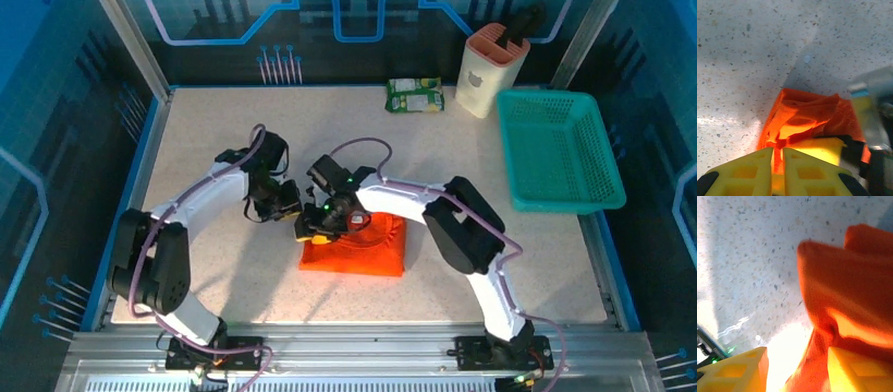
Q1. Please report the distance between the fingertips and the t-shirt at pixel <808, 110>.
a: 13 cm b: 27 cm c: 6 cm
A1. c

